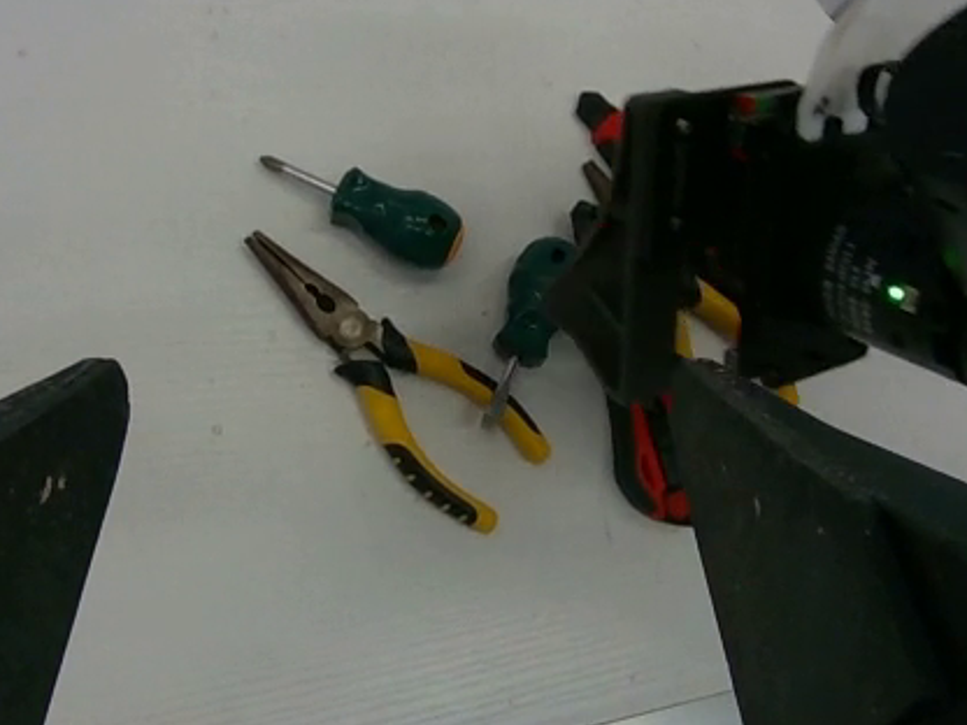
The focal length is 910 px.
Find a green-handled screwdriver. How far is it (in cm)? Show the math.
Pixel: (403, 219)
Edges: (262, 166), (459, 244)
Size in the image = sqrt((459 - 262)**2 + (244 - 166)**2) = 212 px
Real size ~ 9.7 cm
Distance = focal length * real size / size in the image = 910 * 9.7 / 212 = 41.6 cm
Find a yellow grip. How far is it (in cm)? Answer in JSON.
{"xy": [438, 363], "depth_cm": 40.1}
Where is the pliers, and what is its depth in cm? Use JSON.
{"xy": [375, 347], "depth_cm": 39.6}
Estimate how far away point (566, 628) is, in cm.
39.7
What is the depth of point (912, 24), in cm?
24.7
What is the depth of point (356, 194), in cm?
40.0
